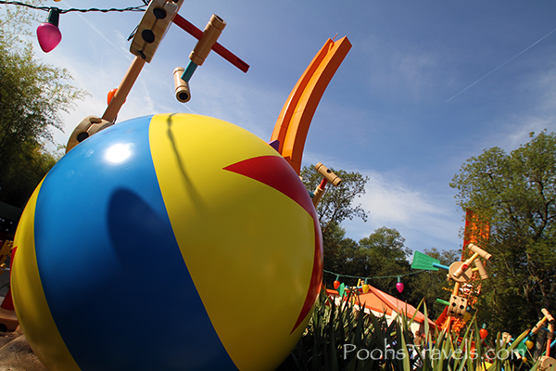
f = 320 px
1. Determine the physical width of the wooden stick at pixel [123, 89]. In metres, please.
Looks like 0.161 m.
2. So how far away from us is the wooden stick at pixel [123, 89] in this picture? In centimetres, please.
Around 399.8 cm.
